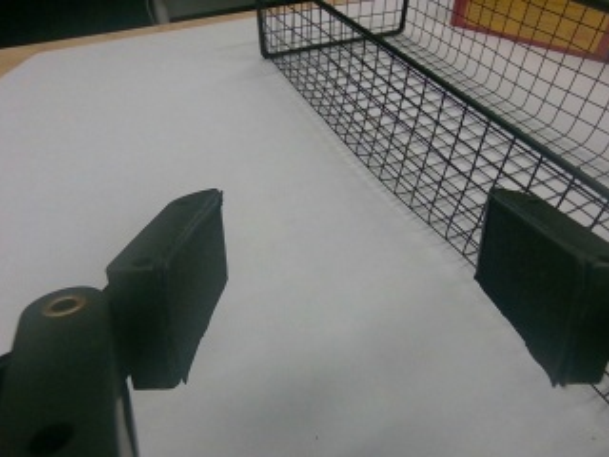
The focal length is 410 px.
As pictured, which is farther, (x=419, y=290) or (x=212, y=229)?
(x=419, y=290)

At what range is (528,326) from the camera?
0.272ft

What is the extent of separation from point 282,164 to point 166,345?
0.626 ft

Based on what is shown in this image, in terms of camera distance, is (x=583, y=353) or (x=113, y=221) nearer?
(x=583, y=353)

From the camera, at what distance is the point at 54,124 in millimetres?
289

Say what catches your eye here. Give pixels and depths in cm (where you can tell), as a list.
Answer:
- box (590, 29)
- white sheet (115, 151): 26.5 cm
- black wire basket (455, 122)

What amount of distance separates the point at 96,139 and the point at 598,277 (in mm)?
287

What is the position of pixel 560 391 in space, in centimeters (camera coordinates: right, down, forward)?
(9.8, 6.3, 15.2)

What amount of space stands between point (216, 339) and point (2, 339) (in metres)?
0.086

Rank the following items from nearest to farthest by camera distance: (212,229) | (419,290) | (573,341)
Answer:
(573,341), (212,229), (419,290)

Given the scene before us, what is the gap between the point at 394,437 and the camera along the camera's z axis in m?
0.142

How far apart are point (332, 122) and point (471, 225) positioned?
0.125 metres

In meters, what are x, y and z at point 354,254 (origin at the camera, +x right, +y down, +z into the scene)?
(0.025, 0.013, 0.203)

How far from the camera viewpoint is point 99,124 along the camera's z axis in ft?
0.948

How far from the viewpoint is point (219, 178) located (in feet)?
0.809

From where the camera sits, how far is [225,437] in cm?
14.4

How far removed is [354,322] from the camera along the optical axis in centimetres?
17.5

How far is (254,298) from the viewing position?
185 mm
